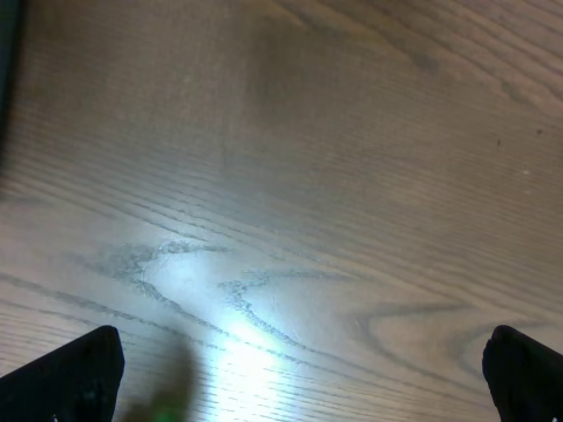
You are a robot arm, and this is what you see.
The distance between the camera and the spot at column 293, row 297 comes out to 32.3 centimeters.
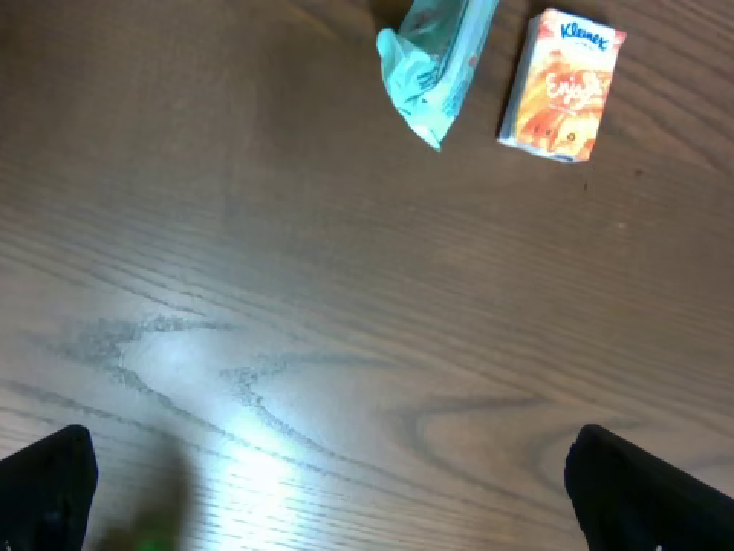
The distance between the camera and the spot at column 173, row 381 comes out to 30.3 centimeters.
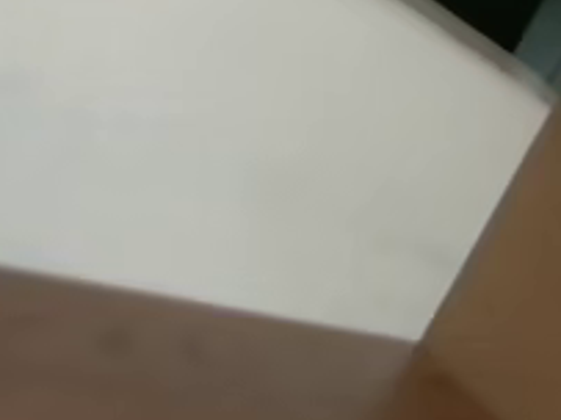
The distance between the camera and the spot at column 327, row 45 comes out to 84.1 centimeters.
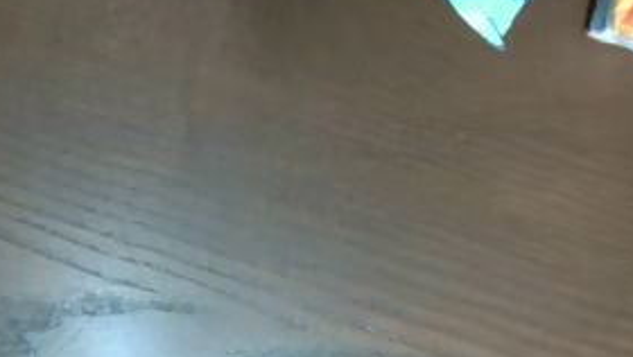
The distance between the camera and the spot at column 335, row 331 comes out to 31.6 centimeters.
